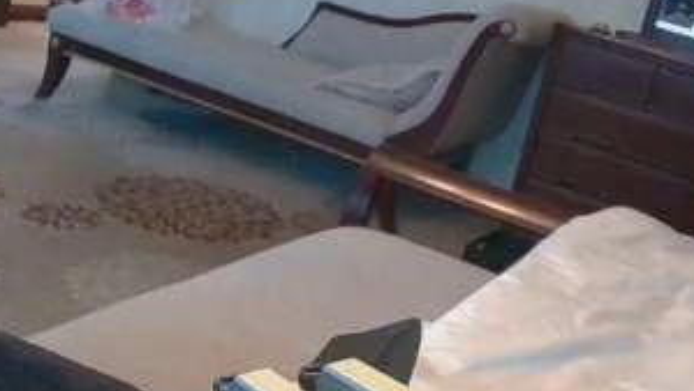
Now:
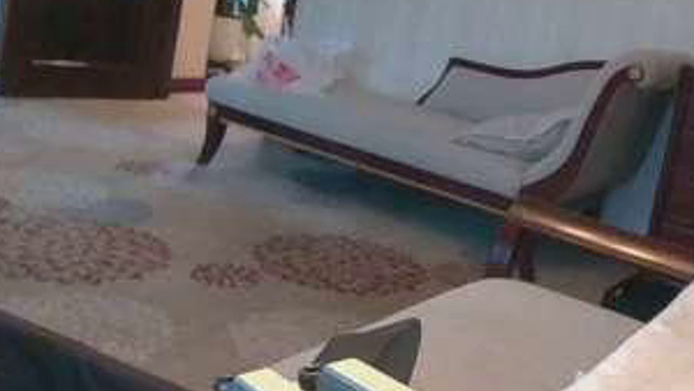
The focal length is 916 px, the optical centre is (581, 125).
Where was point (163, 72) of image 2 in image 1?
out of view
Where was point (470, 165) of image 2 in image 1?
[334, 112]
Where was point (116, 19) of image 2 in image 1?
out of view
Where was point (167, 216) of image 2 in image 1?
out of view
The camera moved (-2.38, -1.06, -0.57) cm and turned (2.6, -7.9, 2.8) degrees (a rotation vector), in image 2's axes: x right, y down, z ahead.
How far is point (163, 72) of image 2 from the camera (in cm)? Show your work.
Match in image 1: out of view, so can't triangulate
Depth by eye ≈ 609.9 cm
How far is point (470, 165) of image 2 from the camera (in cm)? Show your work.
Match in image 1: (334, 112)
Lens distortion: small
Corrected for the turn = (334, 112) rotated by (-2.6, 7.9, -2.8) degrees = (466, 162)
Disparity in x = 466 - 470 = -4 px, too small to triangulate
Depth by eye ≈ 441.2 cm
